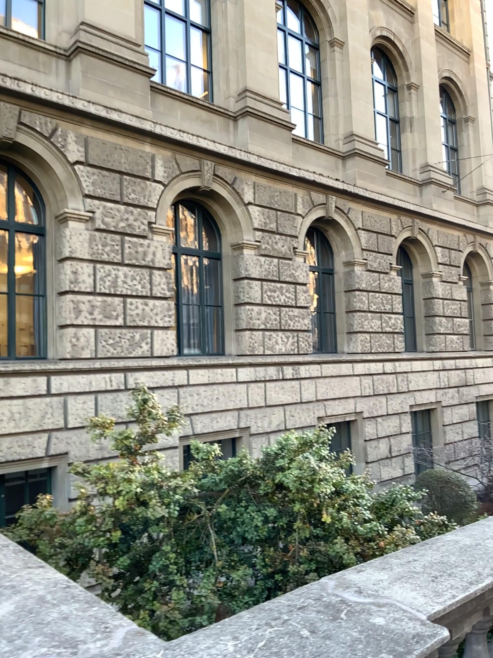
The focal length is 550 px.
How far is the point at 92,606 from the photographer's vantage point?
1399mm

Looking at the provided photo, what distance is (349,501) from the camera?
114 inches

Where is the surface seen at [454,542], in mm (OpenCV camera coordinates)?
(717, 756, 1880)

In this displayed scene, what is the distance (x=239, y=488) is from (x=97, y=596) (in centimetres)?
89

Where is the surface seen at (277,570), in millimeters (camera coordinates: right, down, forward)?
(164, 1280, 2822)

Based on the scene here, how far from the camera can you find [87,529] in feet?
9.05

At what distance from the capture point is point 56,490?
135 inches

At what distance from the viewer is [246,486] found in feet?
10.2

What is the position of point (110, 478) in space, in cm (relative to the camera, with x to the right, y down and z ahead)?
(-64, 74, 259)

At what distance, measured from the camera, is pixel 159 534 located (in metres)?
2.68

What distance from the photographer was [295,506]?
2783 mm

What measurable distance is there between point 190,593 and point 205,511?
0.42m

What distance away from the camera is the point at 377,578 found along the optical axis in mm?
1551

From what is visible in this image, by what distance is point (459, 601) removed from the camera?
147 centimetres
